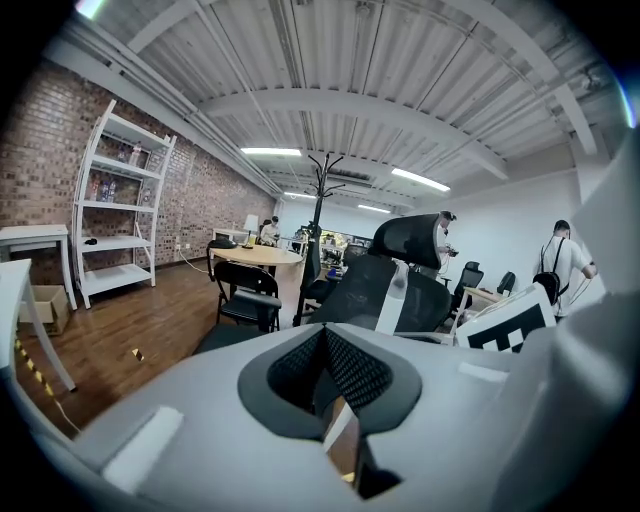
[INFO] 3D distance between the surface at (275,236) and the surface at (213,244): 2.39 meters.
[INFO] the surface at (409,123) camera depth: 1.45 meters.
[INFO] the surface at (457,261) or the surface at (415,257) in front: The surface at (415,257).
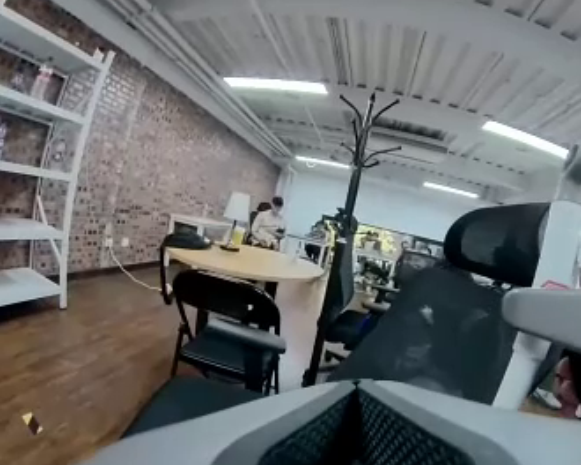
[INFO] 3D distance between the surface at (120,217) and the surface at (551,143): 4.73 meters.
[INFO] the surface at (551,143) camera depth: 1.80 meters.
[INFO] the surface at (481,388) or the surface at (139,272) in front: The surface at (481,388).
